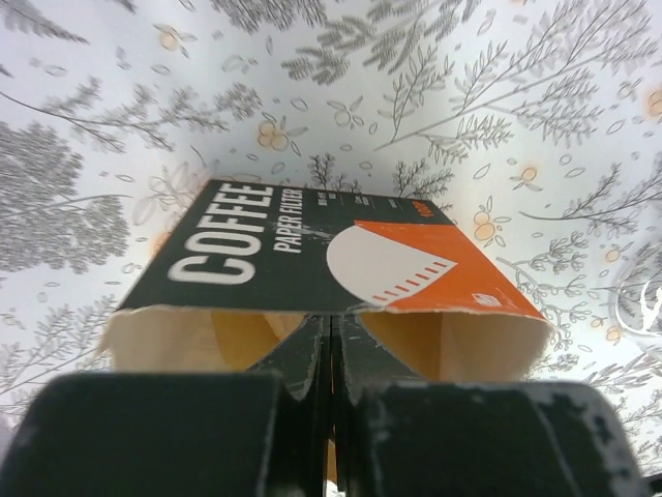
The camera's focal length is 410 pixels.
Depth ordering question: pixel (628, 225) in front of the box @ (310, 249) relative to the camera?
Answer:
Nope.
Depth ordering question: pixel (197, 92) in front of pixel (611, 252) relative to the camera?
Answer:
Yep.
Depth ordering question: pixel (554, 243) in front of pixel (345, 38) relative to the camera?
Answer:
Nope.
What is the distance between the camera and pixel (637, 77)? In cm, please. Number only.
Answer:
22.1
At what distance from the camera does pixel (308, 161) appear? In cm, please. Number only.
Answer:
22.8
Distance of pixel (637, 77) relative to the box @ (310, 249)? In cm, please. Number only.
Answer:
20.9
